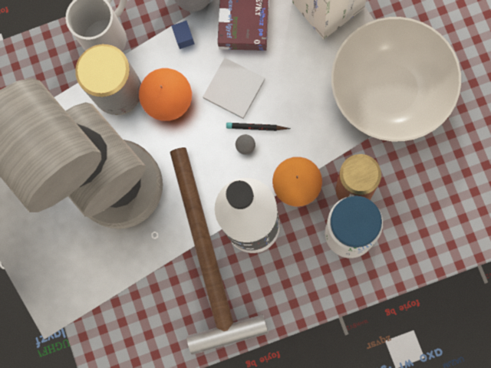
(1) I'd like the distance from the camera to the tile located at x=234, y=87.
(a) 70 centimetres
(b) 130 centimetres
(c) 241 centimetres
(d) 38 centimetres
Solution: (b) 130 centimetres
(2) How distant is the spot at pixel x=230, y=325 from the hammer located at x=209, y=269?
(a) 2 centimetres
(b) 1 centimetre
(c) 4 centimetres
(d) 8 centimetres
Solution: (d) 8 centimetres
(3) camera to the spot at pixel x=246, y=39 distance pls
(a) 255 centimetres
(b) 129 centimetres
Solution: (b) 129 centimetres
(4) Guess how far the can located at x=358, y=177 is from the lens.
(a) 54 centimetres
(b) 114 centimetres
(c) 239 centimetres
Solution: (b) 114 centimetres
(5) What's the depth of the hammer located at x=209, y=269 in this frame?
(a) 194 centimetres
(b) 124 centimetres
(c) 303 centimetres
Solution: (b) 124 centimetres
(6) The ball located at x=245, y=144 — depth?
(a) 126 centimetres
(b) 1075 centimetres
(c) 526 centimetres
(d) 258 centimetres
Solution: (a) 126 centimetres
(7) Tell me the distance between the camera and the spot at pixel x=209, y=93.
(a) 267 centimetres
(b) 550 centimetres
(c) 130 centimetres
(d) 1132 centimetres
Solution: (c) 130 centimetres
